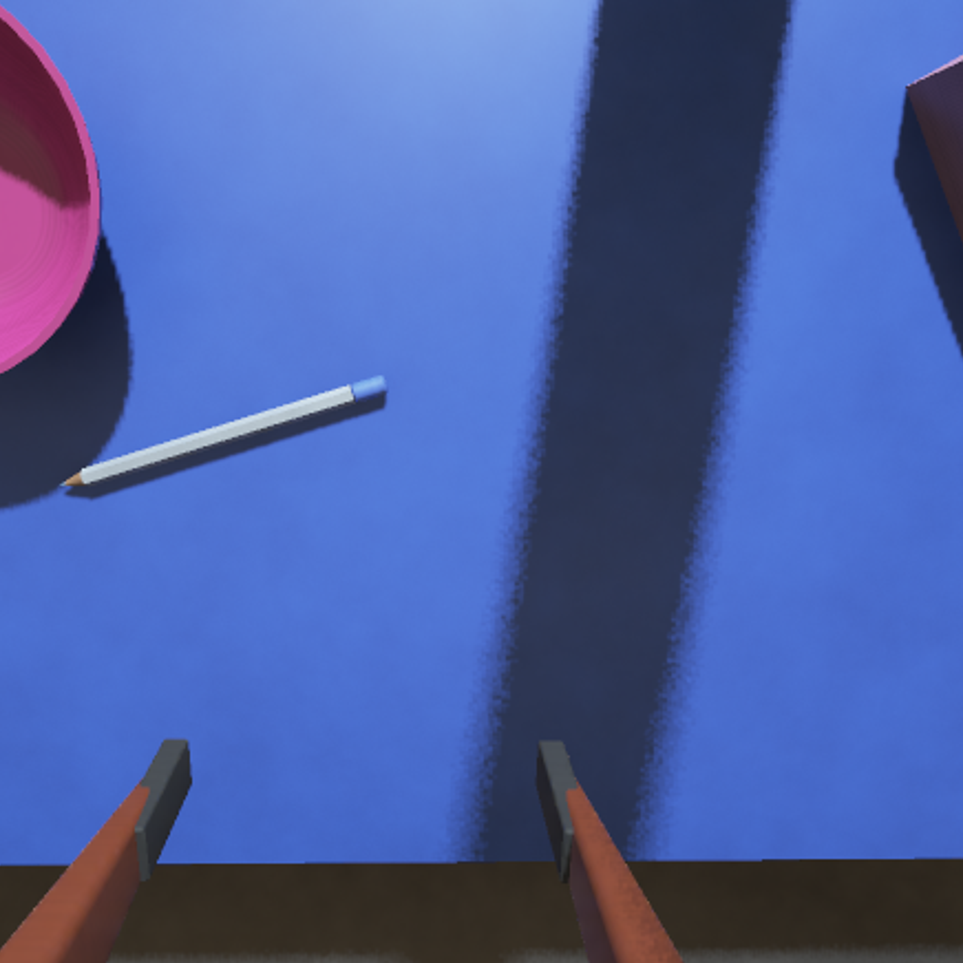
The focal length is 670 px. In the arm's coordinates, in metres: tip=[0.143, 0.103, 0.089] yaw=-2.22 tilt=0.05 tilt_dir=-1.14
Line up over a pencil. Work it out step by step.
Pencil: pixel (230, 431)
Going straight down, the gripper lands at: (378, 550)
Error right in the picture ≈ -0.060 m
Error up in the picture ≈ 0.054 m
Picture right, in the arm's axes = (cos(yaw), sin(yaw)) = (cos(-2.22), sin(-2.22)) = (-0.605, -0.797)
Picture up, in the arm's axes = (-sin(yaw), cos(yaw)) = (0.797, -0.605)
Move = error right × picture right + error up × picture up = -0.060 × (-0.605, -0.797) + 0.054 × (0.797, -0.605) = (0.079, 0.015) m
New position = tip + move = (0.143, 0.103) + (0.079, 0.015) = (0.222, 0.118) m
Length of the move = √(0.079² + 0.015²) = 0.080 m
Lined up before moving (within 0.02 m)? 0.080 ≥ 0.02, so no
